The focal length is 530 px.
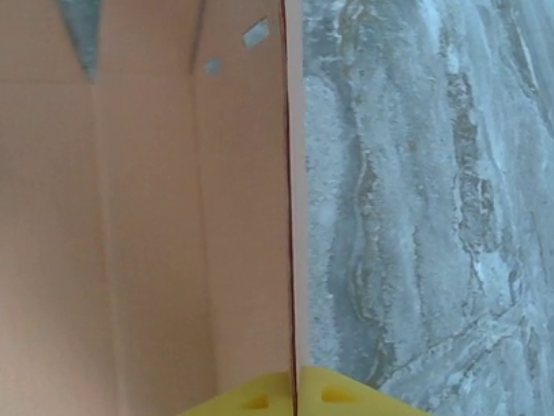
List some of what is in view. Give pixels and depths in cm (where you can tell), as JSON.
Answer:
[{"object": "raised panel", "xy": [296, 169]}, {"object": "box floor", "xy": [0, 278], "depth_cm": 16.7}]

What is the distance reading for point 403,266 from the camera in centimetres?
29.3

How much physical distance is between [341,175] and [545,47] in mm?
234

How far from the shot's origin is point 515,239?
369mm

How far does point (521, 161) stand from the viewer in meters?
0.372

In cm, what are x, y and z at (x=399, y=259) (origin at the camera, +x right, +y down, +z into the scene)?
(6.7, 2.8, 29.0)

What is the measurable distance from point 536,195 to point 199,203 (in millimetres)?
287

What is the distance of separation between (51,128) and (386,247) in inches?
7.00

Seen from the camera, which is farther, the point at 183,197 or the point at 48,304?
the point at 183,197

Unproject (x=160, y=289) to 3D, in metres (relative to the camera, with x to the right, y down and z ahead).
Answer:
(-0.043, 0.030, 0.198)

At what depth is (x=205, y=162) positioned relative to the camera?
0.199 m

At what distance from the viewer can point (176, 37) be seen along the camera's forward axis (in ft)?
0.643

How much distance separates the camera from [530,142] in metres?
0.378

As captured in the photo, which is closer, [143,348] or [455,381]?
[143,348]

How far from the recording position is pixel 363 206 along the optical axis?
0.271 meters

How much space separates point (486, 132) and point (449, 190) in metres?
0.055

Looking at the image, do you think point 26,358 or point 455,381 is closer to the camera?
point 26,358

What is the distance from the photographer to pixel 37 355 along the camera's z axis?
0.175 metres
